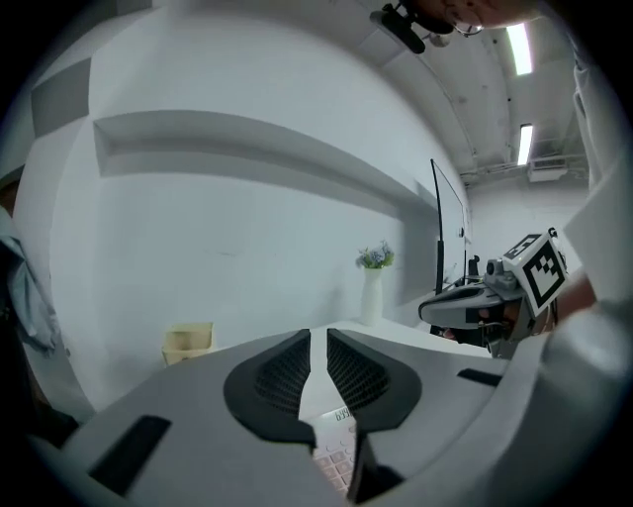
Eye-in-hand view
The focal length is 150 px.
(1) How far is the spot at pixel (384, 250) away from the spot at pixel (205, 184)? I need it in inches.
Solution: Approximately 27.9 inches.
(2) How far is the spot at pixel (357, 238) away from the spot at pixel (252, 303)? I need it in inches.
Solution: Approximately 24.0 inches.
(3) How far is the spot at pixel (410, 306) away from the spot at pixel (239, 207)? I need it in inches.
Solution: Approximately 56.2 inches.
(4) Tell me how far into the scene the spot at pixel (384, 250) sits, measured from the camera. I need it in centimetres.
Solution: Roughly 53.7 centimetres.
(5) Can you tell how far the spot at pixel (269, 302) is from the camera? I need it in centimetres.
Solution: Approximately 55.7 centimetres.
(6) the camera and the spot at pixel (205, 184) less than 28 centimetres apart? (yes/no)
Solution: No
